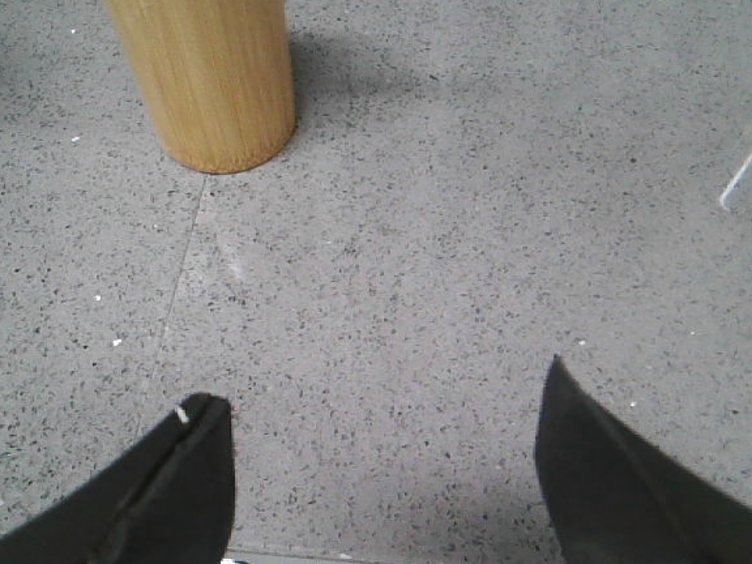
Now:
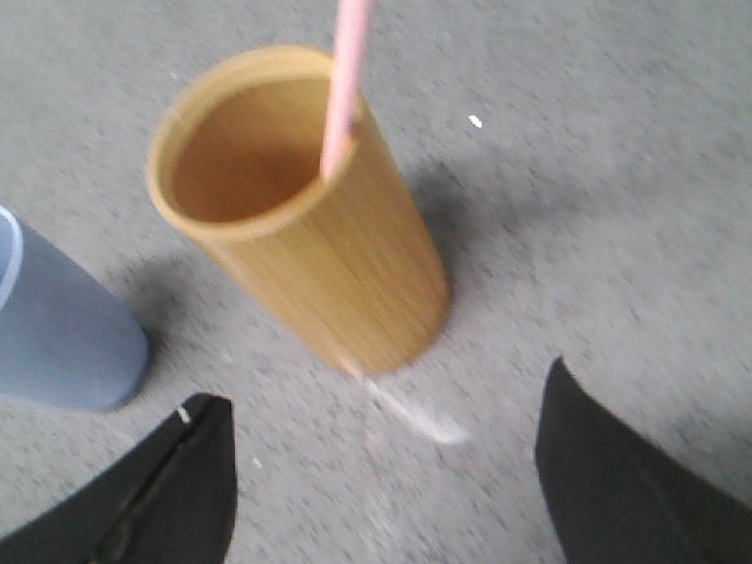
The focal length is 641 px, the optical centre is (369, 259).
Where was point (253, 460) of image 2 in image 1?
[85, 215]
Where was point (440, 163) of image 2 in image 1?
[310, 34]
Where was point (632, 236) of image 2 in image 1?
[443, 116]
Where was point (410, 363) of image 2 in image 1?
[248, 169]
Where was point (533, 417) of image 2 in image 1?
[338, 220]
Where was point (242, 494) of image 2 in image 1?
[69, 240]
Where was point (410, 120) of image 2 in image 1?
out of view
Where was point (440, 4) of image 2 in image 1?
out of view
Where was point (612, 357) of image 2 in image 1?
[407, 190]
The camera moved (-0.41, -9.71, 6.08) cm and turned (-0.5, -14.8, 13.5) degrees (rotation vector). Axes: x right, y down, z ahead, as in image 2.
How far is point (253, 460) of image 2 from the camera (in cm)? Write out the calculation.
In image 1: (85, 215)
Lens distortion: small
Corrected for the turn = (85, 215) rotated by (0.5, 14.8, -13.5) degrees = (262, 257)
Shift in y = 257 - 460 = -203 px
Pixels from centre = 257 - 259 = -2 px
Depth = (focal length * move down - pixels from centre * move ahead) / shift = (641 * (-9.71) - (-2) * 6.08) / (-203) = (-6224.11 - (-12.16)) / (-203) = -6211.95 / (-203) = 30.6 cm
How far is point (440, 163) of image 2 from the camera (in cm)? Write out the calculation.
In image 1: (310, 34)
Lens distortion: small
Corrected for the turn = (310, 34) rotated by (0.5, 14.8, -13.5) degrees = (423, 28)
Shift in y = 28 - 163 = -135 px
Pixels from centre = 28 - 259 = -231 px
Depth = (focal length * move down - pixels from centre * move ahead) / shift = (641 * (-9.71) - (-231) * 6.08) / (-135) = (-6224.11 - (-1404.48)) / (-135) = -4819.63 / (-135) = 35.7 cm
